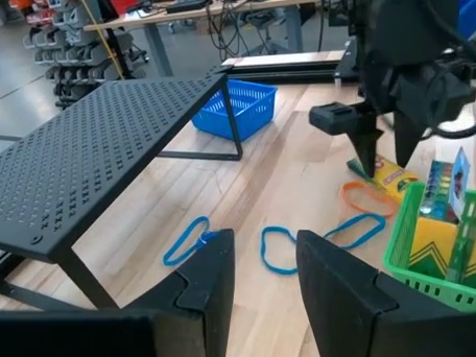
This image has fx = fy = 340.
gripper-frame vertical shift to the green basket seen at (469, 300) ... down by 10.3 centimeters
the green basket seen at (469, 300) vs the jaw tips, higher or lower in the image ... lower
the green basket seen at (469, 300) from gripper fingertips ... 21.6 centimeters
